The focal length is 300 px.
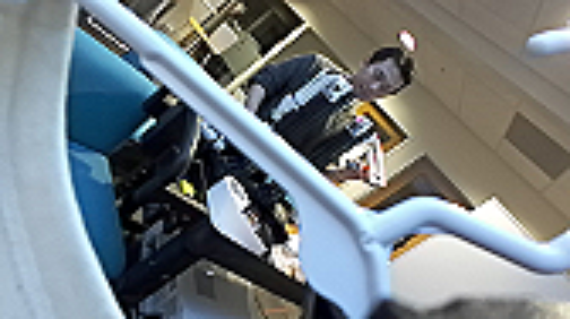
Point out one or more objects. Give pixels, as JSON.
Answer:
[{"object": "person", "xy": [317, 106]}, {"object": "pale hanger", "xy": [340, 229]}]

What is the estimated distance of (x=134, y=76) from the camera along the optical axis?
1010 millimetres

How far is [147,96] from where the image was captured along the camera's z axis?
41.50 inches
